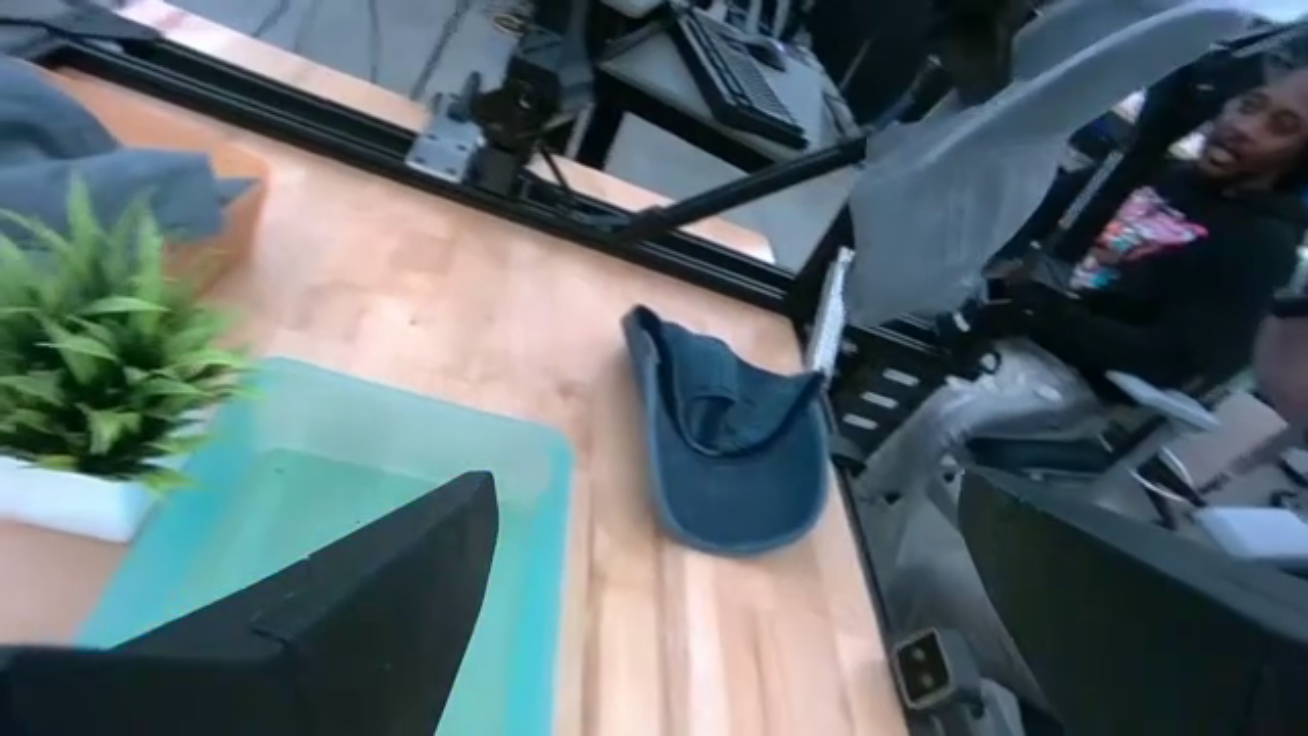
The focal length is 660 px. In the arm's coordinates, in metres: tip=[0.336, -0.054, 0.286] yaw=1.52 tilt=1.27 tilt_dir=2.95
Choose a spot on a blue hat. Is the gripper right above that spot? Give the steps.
Blue hat: at (732, 426)
Going straight down, the gripper lands: below the picture
Gap right in the picture ≈ 0.168 m
Gap up in the picture ≈ 0.331 m
Picture right, in the arm's axes = (cos(yaw), sin(yaw)) = (cos(1.52), sin(1.52)) = (0.051, 0.999)
Picture up, in the arm's axes = (-sin(yaw), cos(yaw)) = (-0.999, 0.051)
Move = gap right × picture right + gap up × picture up = 0.168 × (0.051, 0.999) + 0.331 × (-0.999, 0.051) = (-0.322, 0.185) m
Goal = tip + move = (0.336, -0.054) + (-0.322, 0.185) = (0.014, 0.131) m
Distance to move = √((-0.322)² + 0.185²) = 0.371 m
Lined up (within 0.02 m)? 0.371 ≥ 0.02, so no
